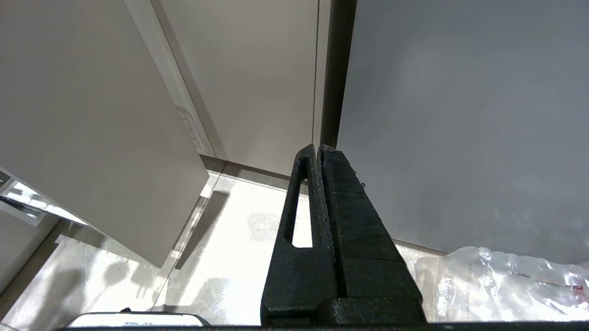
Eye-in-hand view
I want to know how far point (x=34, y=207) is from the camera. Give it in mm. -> 772mm
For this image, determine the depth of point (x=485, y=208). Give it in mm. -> 556mm
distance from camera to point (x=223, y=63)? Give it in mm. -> 569mm
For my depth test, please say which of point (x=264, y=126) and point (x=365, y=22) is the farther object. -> Point (x=264, y=126)
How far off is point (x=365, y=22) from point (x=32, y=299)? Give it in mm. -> 1091mm
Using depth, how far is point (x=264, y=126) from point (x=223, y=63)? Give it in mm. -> 176mm
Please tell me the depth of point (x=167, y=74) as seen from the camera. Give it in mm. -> 646mm
